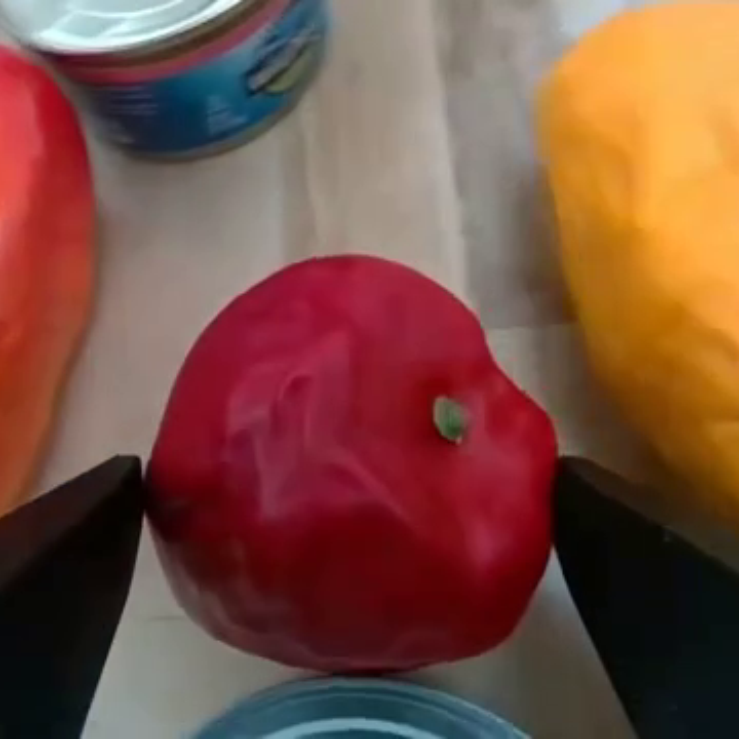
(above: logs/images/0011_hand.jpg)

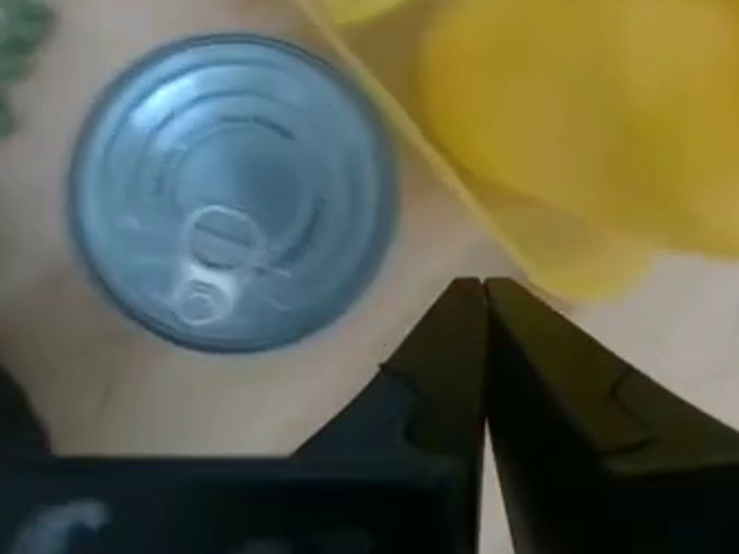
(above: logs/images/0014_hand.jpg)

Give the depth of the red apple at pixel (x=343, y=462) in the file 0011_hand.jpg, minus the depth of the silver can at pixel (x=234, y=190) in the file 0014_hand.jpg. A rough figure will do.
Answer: -4 inches.
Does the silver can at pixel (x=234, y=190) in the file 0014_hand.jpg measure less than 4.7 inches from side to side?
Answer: Yes.
